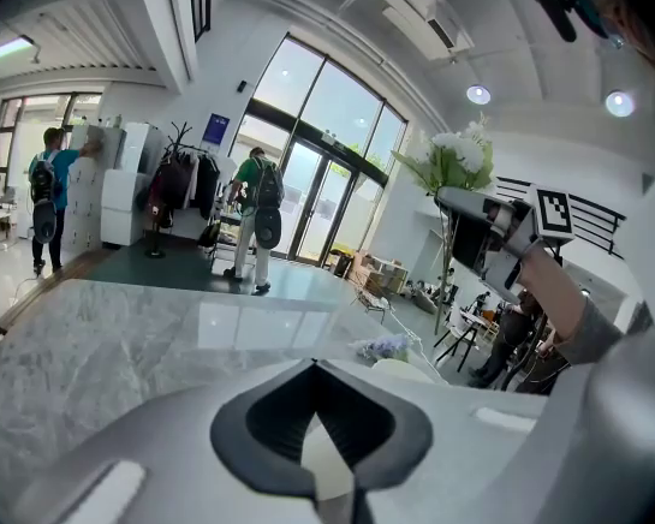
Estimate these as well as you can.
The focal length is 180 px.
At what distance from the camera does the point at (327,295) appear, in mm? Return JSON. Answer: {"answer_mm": 2909}
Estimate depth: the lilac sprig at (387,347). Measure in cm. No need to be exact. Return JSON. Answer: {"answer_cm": 49}
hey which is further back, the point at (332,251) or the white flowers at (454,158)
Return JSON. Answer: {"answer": "point at (332,251)"}
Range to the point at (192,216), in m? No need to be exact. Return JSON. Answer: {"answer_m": 2.33}
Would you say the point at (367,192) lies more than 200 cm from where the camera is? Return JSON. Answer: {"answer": true}
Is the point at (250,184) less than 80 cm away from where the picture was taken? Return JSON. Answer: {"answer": false}
